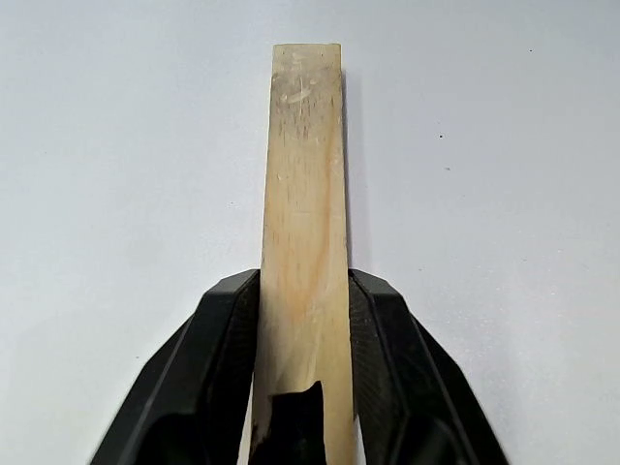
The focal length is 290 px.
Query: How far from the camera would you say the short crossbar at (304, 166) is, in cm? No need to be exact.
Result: 11 cm
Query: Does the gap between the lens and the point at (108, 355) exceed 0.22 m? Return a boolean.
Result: False
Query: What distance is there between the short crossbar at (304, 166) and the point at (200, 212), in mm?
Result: 48 mm
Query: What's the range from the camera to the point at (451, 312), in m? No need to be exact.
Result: 0.11 m
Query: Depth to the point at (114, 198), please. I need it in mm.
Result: 123 mm
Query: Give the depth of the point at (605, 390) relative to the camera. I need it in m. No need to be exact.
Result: 0.10 m
